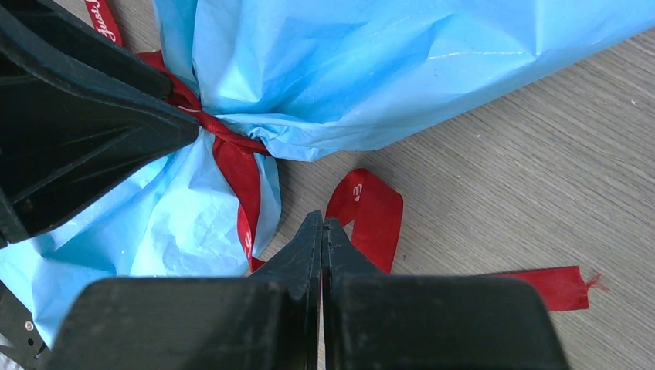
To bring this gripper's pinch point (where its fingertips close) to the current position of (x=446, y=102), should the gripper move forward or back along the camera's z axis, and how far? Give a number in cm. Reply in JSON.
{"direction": "back", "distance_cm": 1.9}

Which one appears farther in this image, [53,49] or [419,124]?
[419,124]

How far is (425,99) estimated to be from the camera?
12.9 cm

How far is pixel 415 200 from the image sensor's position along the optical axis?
0.207 metres

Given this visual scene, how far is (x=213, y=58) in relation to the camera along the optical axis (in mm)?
151

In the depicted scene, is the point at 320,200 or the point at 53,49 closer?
the point at 53,49

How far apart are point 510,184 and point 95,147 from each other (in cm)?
20.5

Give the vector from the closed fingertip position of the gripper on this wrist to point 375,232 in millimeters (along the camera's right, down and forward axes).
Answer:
(28, 8, 33)

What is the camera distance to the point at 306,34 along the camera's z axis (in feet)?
0.458

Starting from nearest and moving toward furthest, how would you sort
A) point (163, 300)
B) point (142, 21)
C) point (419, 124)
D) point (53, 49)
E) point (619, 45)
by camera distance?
1. point (163, 300)
2. point (53, 49)
3. point (419, 124)
4. point (619, 45)
5. point (142, 21)

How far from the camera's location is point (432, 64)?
12.5 cm

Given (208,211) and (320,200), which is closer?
(208,211)

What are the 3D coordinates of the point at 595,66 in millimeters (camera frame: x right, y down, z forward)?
(143, -65, 178)

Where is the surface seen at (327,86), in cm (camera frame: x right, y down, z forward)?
(-0.1, -4.6, 15.3)

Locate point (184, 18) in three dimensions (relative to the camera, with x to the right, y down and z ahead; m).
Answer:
(-0.068, -0.078, 0.155)

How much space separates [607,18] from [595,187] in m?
0.114

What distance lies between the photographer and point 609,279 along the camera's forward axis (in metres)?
0.187

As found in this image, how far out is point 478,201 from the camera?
19.9 cm

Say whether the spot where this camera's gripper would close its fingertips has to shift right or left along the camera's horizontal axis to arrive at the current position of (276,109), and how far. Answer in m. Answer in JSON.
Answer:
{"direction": "left", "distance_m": 0.023}

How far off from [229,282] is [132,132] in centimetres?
12.4

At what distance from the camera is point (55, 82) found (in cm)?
9.1

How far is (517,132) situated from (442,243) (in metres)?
0.078

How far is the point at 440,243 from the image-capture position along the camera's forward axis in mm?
206

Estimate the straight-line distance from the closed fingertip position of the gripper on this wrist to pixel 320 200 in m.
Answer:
0.071

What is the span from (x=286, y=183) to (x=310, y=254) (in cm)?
13.1

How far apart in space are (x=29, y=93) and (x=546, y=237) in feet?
0.787

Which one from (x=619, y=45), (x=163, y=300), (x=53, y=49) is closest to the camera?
(x=163, y=300)
